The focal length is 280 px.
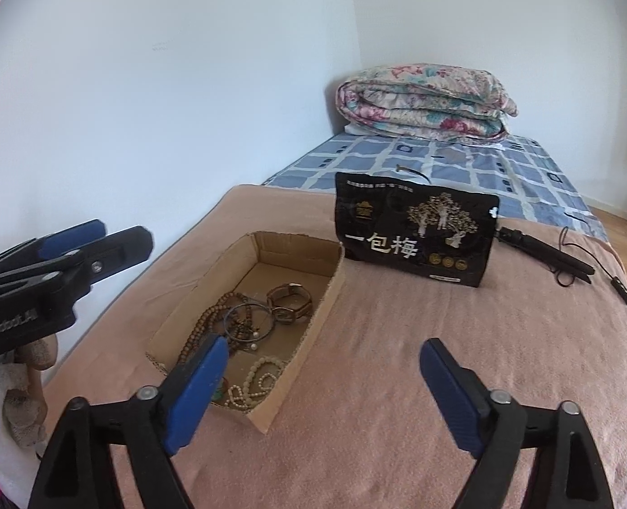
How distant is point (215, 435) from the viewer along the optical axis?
245 mm

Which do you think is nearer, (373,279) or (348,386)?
(348,386)

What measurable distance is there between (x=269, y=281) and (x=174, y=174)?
1.137 ft

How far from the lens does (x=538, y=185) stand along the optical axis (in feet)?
2.081

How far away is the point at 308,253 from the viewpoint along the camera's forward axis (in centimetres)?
41.7

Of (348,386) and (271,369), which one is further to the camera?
(271,369)

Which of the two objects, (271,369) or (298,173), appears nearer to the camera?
(271,369)

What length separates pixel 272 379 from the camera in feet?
0.949

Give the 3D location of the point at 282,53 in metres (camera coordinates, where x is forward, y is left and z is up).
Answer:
(0.737, 0.107, 0.661)

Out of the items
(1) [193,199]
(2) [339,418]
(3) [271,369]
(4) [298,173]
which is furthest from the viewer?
(4) [298,173]

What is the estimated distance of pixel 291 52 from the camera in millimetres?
771

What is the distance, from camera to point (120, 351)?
0.346 metres

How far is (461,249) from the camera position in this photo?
340 mm

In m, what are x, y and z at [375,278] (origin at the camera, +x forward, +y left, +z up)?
(0.407, -0.092, -0.036)

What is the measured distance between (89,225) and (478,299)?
0.453m

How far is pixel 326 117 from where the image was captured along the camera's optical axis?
1094 millimetres

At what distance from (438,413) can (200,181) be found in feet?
2.129

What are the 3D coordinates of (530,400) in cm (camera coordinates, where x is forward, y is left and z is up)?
(20.8, -24.3, -16.3)

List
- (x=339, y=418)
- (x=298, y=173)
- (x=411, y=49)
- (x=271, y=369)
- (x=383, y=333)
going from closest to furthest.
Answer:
(x=339, y=418) → (x=271, y=369) → (x=383, y=333) → (x=298, y=173) → (x=411, y=49)

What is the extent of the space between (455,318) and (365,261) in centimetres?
17.1

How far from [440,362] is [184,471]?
29.6 cm

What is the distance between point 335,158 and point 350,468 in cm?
87.9

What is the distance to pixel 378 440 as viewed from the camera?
0.223m
